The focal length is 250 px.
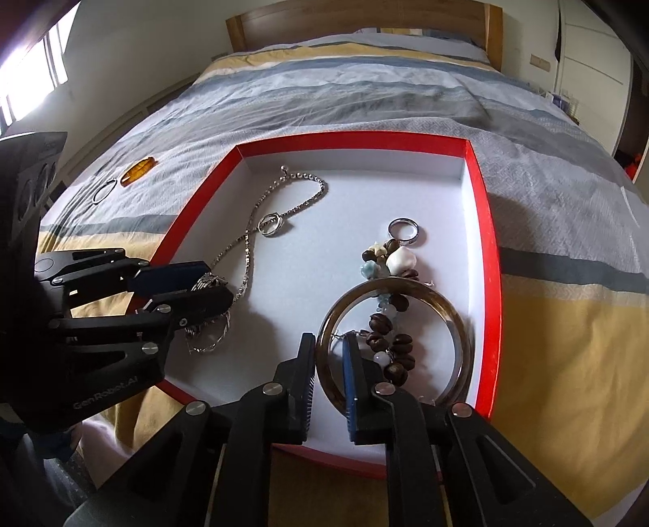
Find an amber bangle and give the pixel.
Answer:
(138, 171)

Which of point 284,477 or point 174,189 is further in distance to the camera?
point 174,189

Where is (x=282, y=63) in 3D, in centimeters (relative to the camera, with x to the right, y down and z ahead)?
(-22.7, -100.2, 84.2)

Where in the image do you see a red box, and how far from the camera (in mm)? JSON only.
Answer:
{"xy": [349, 140], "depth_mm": 179}

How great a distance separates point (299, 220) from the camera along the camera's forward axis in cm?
17.9

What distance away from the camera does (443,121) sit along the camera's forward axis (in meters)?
0.225

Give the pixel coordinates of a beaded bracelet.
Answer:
(390, 260)

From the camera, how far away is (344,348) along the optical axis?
0.346 feet

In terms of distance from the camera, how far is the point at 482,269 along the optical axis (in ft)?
0.379

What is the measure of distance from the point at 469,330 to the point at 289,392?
0.317ft

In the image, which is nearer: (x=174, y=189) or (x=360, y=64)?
(x=174, y=189)

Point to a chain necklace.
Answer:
(252, 231)

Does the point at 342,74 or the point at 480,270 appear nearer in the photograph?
the point at 480,270

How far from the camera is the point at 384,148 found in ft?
0.573

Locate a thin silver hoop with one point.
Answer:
(104, 191)

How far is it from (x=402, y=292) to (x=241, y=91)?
29.03 inches

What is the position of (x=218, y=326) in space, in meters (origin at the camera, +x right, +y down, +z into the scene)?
(-0.070, 0.032, 0.144)

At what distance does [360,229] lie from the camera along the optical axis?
0.543 ft

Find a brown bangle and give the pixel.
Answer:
[458,324]

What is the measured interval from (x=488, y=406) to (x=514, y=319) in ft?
0.219

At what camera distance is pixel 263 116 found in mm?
332

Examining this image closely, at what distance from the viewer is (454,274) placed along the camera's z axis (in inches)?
5.34

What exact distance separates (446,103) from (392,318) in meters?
0.366
